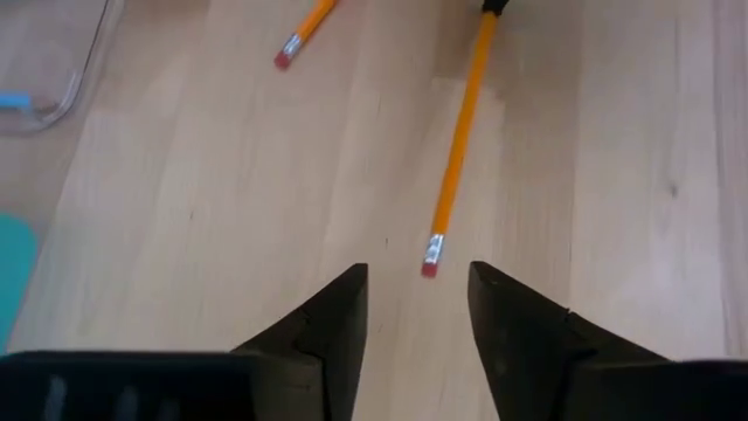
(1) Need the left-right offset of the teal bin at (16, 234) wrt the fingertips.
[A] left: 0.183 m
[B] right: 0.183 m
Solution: [A]
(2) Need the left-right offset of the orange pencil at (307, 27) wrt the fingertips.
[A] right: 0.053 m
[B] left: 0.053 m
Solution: [B]
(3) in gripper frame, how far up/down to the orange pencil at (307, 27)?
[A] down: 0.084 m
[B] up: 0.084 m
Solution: [B]
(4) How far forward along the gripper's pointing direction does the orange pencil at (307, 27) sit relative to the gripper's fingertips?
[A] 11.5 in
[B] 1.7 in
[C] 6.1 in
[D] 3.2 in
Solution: [C]
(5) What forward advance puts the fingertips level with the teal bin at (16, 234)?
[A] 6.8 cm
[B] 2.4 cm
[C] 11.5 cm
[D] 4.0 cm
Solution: [A]
